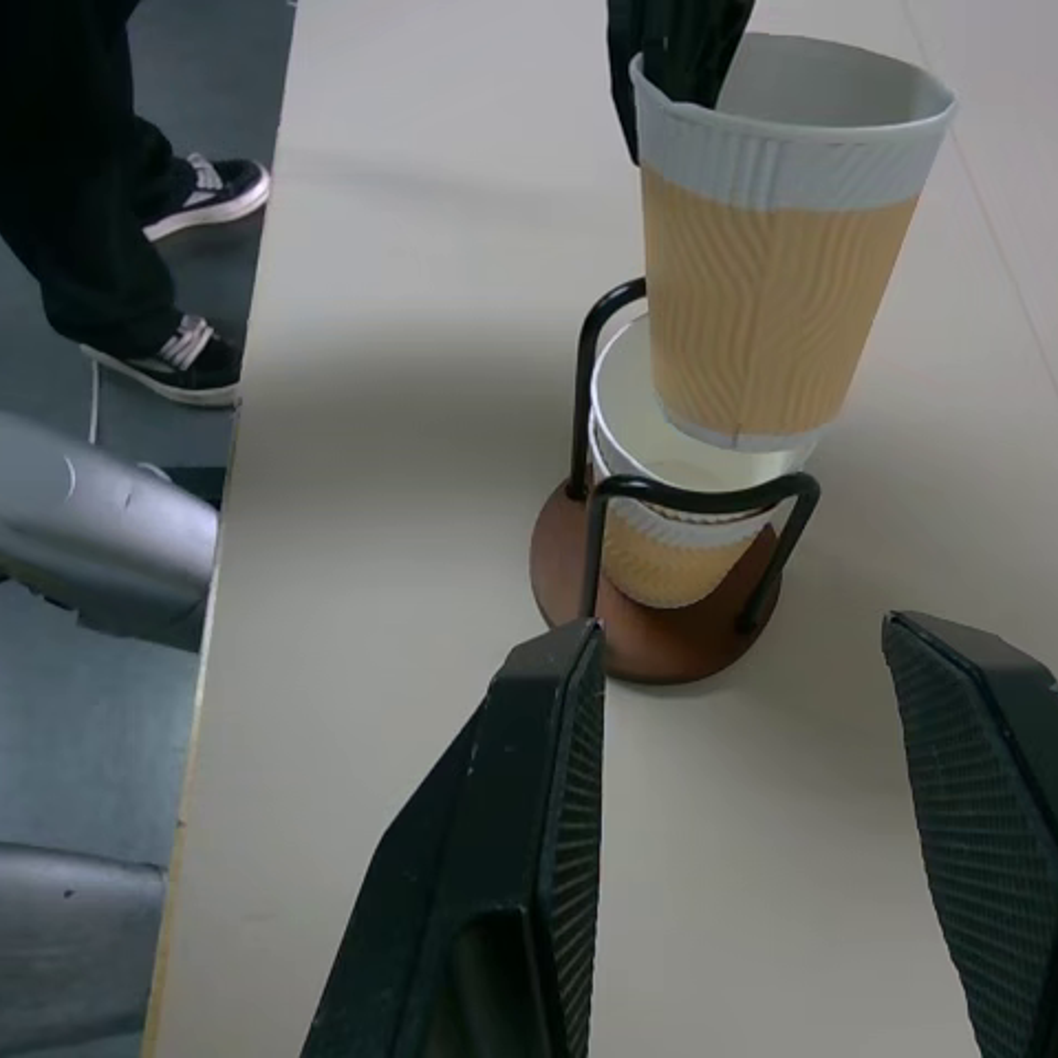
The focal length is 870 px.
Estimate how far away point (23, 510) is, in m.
0.418
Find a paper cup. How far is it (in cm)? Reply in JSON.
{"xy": [783, 188], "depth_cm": 17.6}
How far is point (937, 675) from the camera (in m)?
0.085
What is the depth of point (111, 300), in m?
1.117
